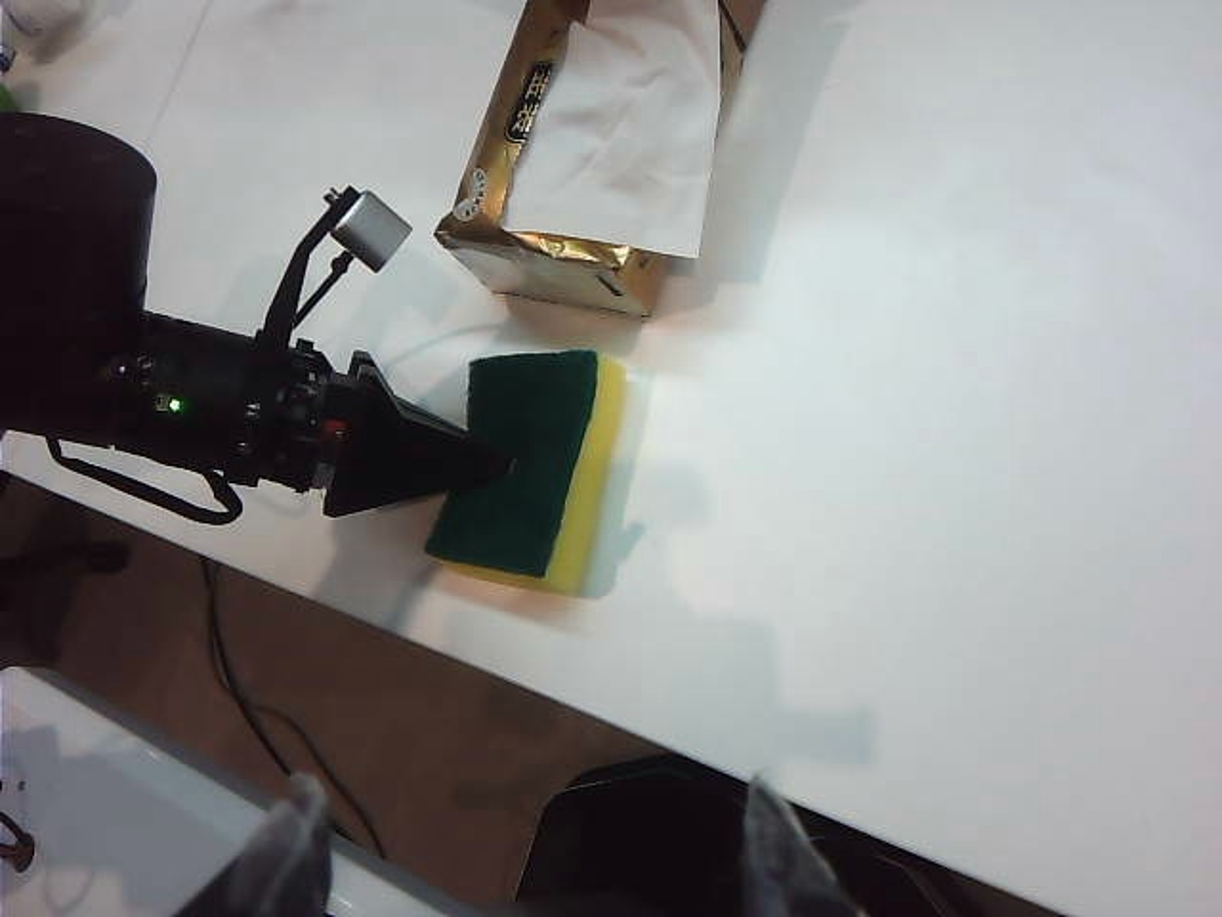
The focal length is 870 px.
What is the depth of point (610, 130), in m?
0.370
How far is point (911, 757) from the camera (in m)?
0.308
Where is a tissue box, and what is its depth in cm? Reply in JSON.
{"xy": [554, 268], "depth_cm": 38.4}
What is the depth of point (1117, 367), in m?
0.313
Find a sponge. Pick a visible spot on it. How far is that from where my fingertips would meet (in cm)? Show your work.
Where the fingertips would meet: at (540, 794), depth ≈ 9.6 cm
Sponge: at (548, 409), depth ≈ 38.3 cm
Forward = object depth - fingertip depth = 38.3 - 9.6 = 28.7 cm
Right of the fingertips ≈ -2.3 cm
Down from the fingertips ≈ -5.8 cm
Distance = sqrt(forward^2 + right^2 + down^2) = sqrt(28.7^2 + (-2.3)^2 + (-5.8)^2) = 29.4 cm
